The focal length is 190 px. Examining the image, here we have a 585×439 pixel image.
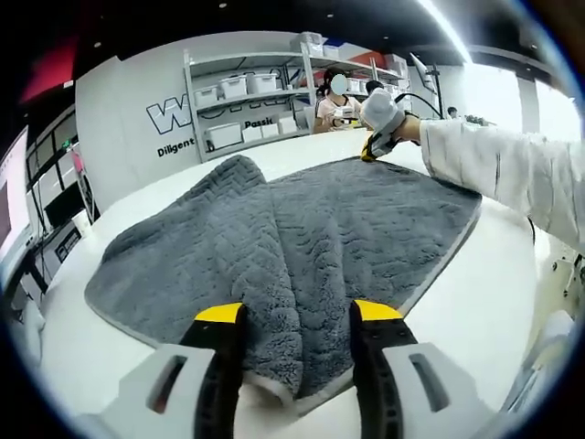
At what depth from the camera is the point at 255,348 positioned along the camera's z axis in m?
0.091

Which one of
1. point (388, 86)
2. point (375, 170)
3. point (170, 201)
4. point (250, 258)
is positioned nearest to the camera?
point (250, 258)

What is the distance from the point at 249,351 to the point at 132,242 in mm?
255

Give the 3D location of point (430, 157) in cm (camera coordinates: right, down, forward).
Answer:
(23.8, -10.9, 26.9)

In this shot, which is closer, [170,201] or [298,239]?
[298,239]

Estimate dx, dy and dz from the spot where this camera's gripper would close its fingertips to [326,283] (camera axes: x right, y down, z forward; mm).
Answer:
(26, -1, 17)

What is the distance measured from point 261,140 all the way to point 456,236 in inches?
94.25

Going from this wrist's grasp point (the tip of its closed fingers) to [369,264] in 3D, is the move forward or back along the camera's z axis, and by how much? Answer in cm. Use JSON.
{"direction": "forward", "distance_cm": 2.7}

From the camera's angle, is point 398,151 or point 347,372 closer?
point 347,372

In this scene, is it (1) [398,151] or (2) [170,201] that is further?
(1) [398,151]

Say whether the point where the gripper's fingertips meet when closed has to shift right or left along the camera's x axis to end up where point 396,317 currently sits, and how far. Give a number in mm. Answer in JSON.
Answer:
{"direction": "right", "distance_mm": 56}

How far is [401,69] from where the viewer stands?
10.142ft

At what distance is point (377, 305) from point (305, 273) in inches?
2.86

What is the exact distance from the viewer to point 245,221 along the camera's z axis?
0.704ft

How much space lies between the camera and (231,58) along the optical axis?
1.579 m

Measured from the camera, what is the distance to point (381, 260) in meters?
0.153

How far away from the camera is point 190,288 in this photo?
0.506ft

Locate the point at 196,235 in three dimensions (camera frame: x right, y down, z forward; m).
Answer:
(-0.131, 0.021, 0.230)

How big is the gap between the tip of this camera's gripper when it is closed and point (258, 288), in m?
0.024

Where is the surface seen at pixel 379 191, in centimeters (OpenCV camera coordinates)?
(12.7, -4.3, 27.3)

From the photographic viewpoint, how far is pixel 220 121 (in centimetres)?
230.1

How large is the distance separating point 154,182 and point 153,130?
2.349 feet

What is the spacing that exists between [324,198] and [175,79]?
288.1cm

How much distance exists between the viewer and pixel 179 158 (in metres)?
2.185

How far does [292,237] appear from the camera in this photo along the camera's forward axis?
8.06 inches

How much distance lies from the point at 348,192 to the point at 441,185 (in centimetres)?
17.5

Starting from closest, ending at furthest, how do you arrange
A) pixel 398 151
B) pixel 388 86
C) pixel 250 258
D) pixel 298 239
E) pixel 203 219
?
pixel 250 258
pixel 298 239
pixel 203 219
pixel 398 151
pixel 388 86
